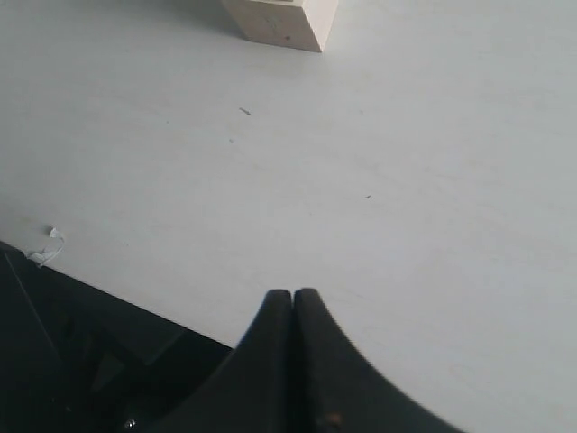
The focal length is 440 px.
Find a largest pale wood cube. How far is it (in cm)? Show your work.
Position in the image: (299, 24)
Endpoints: (239, 26), (331, 26)
Size in the image = 331 - 239 = 92 px
True size ~ 8.7 cm
Distance from the camera = focal length * true size / size in the image = 440 * 8.7 / 92 = 41.6 cm
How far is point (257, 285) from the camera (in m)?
0.409
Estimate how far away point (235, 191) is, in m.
0.431
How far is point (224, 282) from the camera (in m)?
0.420
